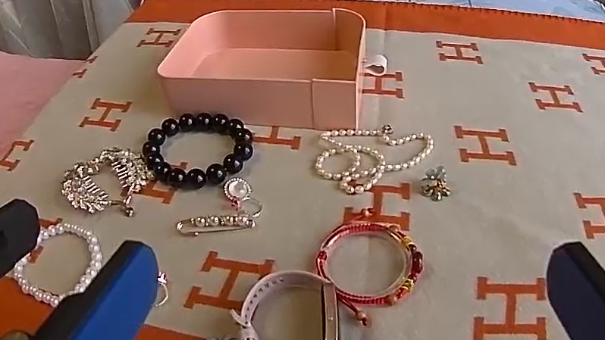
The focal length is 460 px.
if the fingers only open to 30 centimeters, is the pink tray at (311, 51) narrow enough for them?
[A] Yes
[B] No

[A] Yes

Would carrying the pink watch to the pink tray at (311, 51) move it farther from the camera or closer to the camera?
[A] farther
[B] closer

[A] farther

Picture-wise, does getting the pink watch to the pink tray at (311, 51) require moving it down or up?
[A] down
[B] up

[B] up

